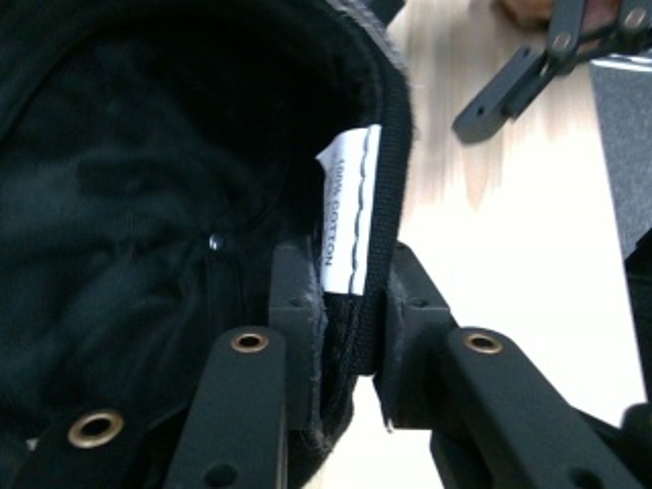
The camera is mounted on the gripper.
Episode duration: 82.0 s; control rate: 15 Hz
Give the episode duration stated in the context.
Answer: 82.0 s
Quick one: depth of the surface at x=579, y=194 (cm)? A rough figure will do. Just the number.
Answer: 23
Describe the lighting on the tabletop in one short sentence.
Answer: The tabletop is brightly lit and looks washed out in places.
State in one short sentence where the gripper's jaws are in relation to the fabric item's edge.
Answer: The jaws are on either side of the fabric item's edge.
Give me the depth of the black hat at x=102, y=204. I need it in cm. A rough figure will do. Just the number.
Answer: 17
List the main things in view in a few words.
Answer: Black hat, white label, gripper jaws, pale tabletop
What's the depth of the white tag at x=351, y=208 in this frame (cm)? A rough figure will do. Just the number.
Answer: 9
